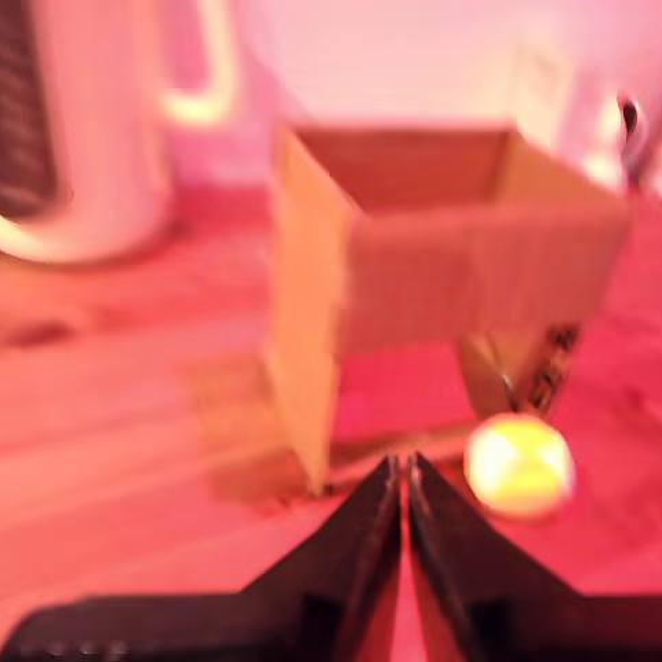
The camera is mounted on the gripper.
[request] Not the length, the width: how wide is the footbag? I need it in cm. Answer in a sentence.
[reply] Measured across, the footbag comes to 6.2 cm.
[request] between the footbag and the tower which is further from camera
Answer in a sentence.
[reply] In this photo, of the footbag and the tower, the more distant one is the footbag.
